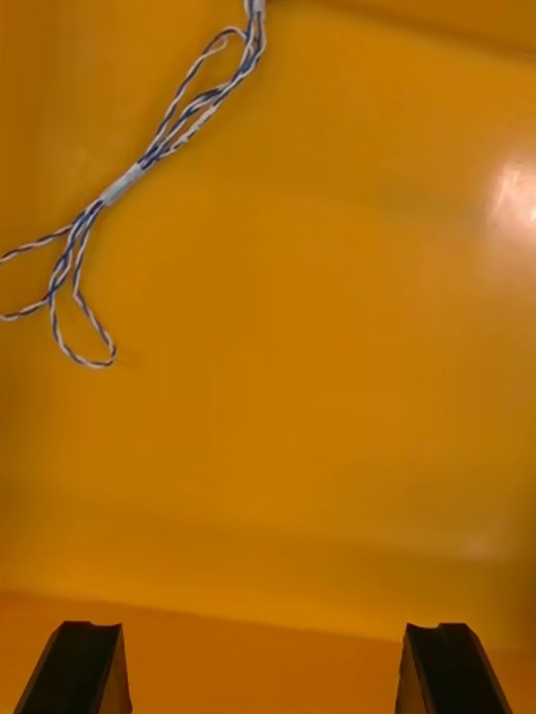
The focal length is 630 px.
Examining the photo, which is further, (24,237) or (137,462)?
(137,462)

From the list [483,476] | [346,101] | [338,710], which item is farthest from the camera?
[483,476]

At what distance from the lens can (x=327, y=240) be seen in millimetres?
252

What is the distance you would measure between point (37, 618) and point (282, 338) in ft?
0.530

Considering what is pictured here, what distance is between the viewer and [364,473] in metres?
0.280

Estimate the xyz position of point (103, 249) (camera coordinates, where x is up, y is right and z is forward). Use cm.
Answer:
(4.3, -6.5, 24.6)

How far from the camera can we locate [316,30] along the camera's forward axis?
0.763ft

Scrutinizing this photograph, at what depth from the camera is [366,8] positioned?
0.746 feet

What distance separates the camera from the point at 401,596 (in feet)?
0.977

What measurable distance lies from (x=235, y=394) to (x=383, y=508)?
87mm

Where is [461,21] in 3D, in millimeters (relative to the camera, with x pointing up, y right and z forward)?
(123, 71, 224)

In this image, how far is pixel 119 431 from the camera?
0.265m

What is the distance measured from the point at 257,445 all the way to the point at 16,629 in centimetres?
12.7

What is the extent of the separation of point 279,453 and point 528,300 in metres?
0.126

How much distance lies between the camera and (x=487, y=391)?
275 mm

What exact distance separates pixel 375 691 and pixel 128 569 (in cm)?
12.1

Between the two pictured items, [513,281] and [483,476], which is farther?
[483,476]

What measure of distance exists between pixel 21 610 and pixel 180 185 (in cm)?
19.6

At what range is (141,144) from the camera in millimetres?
237

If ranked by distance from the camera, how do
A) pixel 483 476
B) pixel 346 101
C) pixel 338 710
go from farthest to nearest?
pixel 483 476 > pixel 338 710 > pixel 346 101

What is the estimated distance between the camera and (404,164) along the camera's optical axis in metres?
0.247

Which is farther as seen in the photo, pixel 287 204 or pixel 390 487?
pixel 390 487

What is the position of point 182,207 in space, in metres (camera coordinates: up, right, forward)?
(0.059, -0.034, 0.244)
